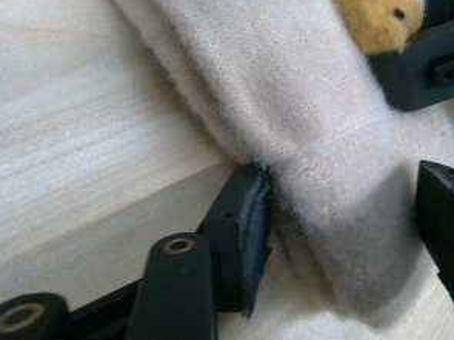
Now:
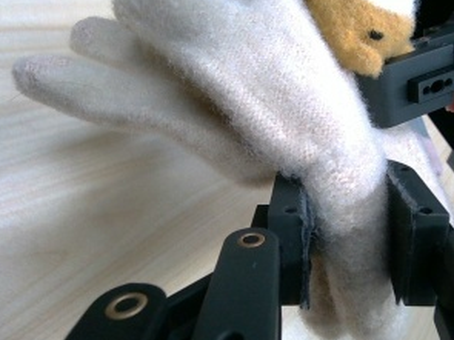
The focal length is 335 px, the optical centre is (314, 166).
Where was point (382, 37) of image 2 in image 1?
moved
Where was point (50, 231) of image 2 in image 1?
out of view
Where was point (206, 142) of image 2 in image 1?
moved
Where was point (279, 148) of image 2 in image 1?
moved
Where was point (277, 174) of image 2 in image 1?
on the gripper
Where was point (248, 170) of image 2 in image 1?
moved
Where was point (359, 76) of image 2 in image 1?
moved
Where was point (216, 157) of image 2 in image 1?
moved
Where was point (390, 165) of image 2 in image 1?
moved
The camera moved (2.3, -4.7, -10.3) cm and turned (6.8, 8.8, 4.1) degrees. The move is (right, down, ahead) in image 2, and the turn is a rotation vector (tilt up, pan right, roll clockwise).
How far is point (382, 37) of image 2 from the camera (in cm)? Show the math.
Same point in image 1: it moved, so can't triangulate
Depth ≈ 11.6 cm
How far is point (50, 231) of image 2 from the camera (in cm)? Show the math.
Same point in image 1: out of view, so can't triangulate
Depth ≈ 16.7 cm
